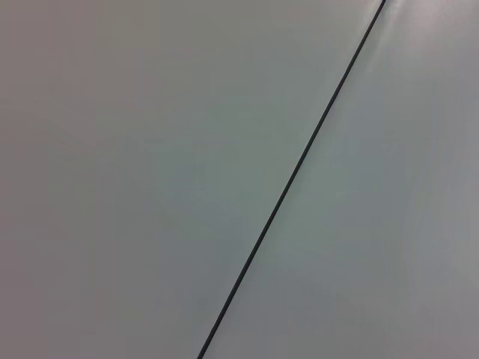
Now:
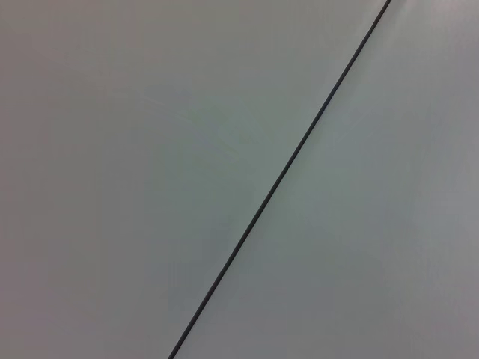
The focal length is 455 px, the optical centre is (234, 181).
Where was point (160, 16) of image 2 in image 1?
[141, 76]
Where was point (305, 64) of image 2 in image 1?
[284, 113]
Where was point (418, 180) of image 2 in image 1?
[402, 219]
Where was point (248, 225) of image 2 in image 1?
[238, 276]
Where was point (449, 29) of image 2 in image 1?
[420, 70]
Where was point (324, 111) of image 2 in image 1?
[305, 157]
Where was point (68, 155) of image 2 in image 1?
[54, 218]
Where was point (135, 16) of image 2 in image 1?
[116, 77]
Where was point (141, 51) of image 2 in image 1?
[123, 111]
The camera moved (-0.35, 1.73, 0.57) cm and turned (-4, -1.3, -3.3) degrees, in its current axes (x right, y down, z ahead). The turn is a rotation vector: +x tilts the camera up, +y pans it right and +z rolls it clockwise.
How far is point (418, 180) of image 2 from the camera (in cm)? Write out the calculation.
Same point in image 1: (402, 219)
Lens distortion: small
Corrected for the turn = (402, 219) rotated by (4, 1.3, 3.3) degrees = (412, 197)
Shift in y = 197 − 180 = 17 px
Pixels from centre = 197 − 181 = 16 px
Depth = (focal length × move down − pixels from centre × move ahead) / shift = (455 × 1.73 − 16 × 0.57) / 17 = (787.15 − 9.12) / 17 = 778.03 / 17 = 45.8 cm
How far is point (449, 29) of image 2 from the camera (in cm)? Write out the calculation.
Same point in image 1: (420, 70)
Lens distortion: small
Corrected for the turn = (420, 70) rotated by (4, 1.3, 3.3) degrees = (443, 46)
Shift in y = 46 − 29 = 17 px
Pixels from centre = 46 − 181 = -135 px
Depth = (focal length × move down − pixels from centre × move ahead) / shift = (455 × 1.73 − (-135) × 0.57) / 17 = (787.15 − (-76.95)) / 17 = 864.1 / 17 = 50.8 cm
